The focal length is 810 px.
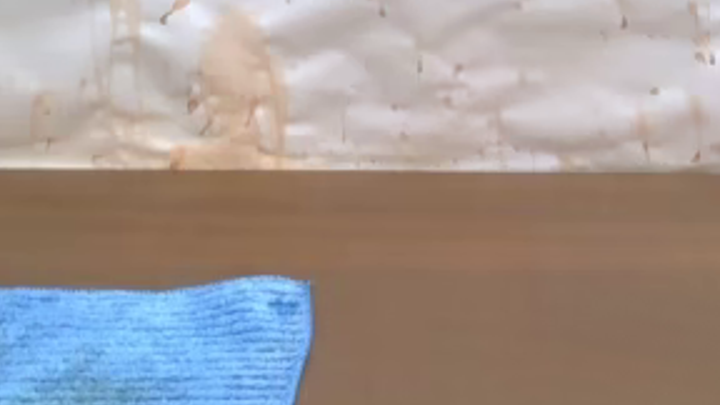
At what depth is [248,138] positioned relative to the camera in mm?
617

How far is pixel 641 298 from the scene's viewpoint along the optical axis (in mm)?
451

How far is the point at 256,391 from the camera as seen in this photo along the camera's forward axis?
384mm

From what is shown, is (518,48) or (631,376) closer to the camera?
(631,376)

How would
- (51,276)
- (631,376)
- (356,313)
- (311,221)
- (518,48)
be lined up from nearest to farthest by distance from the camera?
(631,376) → (356,313) → (51,276) → (311,221) → (518,48)

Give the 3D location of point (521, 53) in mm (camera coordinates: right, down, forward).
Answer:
(116, -105, 583)

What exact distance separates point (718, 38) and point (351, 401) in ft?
1.265

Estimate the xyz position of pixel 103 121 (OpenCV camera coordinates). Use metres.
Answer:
(-0.188, -0.059, 0.618)

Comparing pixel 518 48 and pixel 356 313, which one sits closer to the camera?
pixel 356 313

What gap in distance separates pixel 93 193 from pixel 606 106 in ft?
1.229

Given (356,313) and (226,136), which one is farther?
(226,136)

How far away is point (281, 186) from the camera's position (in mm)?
592

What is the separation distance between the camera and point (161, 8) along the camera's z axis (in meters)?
0.584

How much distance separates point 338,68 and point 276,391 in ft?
0.923

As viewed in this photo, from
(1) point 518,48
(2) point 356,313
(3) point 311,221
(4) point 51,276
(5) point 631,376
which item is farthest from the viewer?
(1) point 518,48

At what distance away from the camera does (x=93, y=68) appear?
23.73 inches

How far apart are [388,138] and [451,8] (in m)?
0.104

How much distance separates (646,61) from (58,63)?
0.421m

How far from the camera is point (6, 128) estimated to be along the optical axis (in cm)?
62.6

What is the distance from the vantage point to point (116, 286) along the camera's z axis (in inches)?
18.66

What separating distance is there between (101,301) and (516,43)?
329 mm

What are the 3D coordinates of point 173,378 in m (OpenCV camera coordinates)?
(-0.090, 0.086, 0.394)

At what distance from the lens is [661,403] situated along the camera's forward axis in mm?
369
